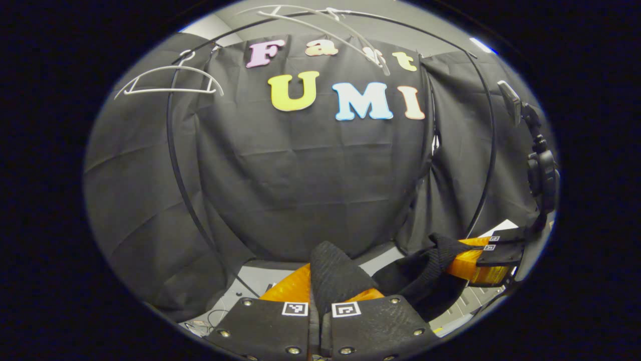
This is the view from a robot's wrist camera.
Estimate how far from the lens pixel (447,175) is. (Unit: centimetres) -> 71.3
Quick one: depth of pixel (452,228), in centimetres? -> 74.5
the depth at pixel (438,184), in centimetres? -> 75.0
